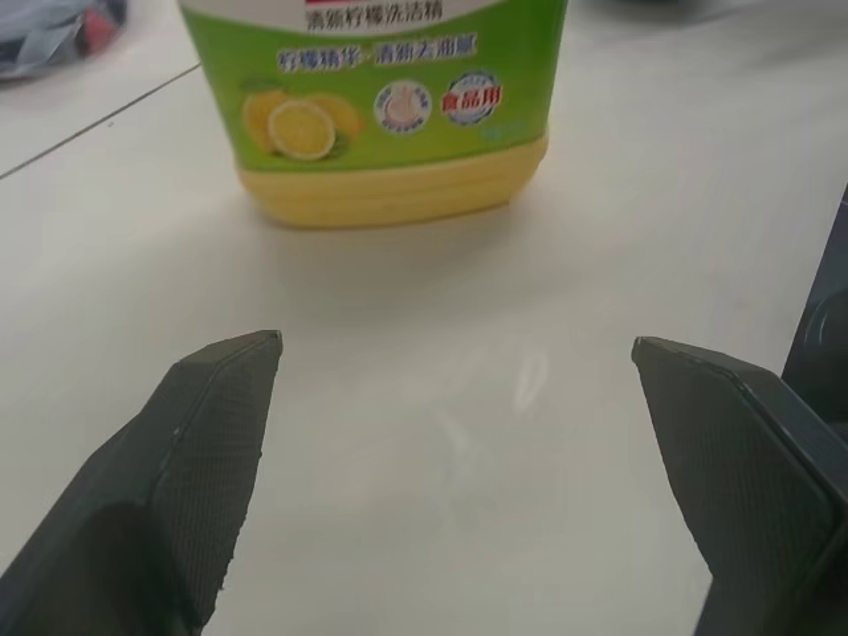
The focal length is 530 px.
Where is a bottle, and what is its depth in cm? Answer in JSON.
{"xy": [372, 111], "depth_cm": 19.2}
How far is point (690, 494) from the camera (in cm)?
8.0
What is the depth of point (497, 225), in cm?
23.2
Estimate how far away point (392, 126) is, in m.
0.196
